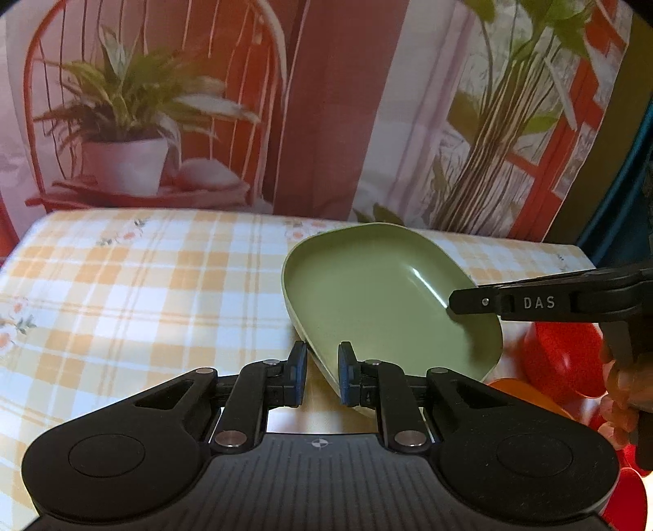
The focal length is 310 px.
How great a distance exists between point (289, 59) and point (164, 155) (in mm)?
208

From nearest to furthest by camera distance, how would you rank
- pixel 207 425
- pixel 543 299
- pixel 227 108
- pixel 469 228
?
pixel 207 425 → pixel 543 299 → pixel 227 108 → pixel 469 228

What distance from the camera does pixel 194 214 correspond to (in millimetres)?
338

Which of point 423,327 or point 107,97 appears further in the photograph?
point 107,97

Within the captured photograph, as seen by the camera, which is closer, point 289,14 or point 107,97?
point 289,14

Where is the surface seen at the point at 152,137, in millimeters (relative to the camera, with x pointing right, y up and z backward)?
(-223, 184, -329)

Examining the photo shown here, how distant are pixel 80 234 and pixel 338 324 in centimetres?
31.2

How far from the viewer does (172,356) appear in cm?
20.5

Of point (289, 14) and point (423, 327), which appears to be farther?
point (289, 14)

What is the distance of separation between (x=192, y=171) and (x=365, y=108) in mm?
246

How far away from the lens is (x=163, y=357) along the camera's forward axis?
203 mm

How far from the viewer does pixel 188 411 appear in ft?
0.220

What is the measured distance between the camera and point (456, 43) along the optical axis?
10.40 inches

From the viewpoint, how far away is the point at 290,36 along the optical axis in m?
0.262

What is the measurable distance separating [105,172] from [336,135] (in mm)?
341

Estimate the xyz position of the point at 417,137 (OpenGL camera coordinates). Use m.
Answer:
(0.132, 0.187, -0.368)

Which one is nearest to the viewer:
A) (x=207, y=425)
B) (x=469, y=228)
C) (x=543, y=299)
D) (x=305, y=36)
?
(x=207, y=425)

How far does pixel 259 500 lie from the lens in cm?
4.2

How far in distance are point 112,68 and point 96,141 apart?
0.364 feet

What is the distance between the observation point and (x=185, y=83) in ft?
0.944

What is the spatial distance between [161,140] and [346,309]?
0.329 m

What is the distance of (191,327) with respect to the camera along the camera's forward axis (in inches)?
8.90

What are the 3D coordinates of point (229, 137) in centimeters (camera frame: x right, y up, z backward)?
(-11.7, 17.8, -35.2)
